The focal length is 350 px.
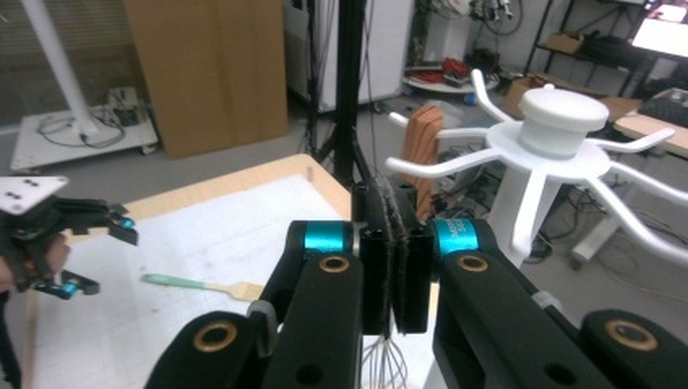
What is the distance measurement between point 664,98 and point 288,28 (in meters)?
2.01

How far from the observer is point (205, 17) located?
170.5cm

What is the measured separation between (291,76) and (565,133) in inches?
101.77

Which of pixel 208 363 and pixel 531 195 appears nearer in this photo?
pixel 208 363

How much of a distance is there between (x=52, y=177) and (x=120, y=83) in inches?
90.67

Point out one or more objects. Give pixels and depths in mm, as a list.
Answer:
- rack [560, 153]: 110 mm

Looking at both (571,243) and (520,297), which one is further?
(571,243)

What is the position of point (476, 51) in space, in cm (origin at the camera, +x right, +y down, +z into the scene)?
(118.3, -128.8, 315.9)

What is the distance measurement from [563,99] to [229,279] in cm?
56.3

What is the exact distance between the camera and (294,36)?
2.29 metres

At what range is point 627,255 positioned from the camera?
1.55 m

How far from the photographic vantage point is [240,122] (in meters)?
2.09

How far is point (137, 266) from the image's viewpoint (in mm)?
593

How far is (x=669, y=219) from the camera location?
1.73m

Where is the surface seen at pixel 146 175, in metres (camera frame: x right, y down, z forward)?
(-1.043, -0.095, 1.850)

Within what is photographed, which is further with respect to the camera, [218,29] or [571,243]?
[218,29]

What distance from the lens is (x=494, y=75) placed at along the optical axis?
3054 millimetres

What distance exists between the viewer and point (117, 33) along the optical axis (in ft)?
7.01
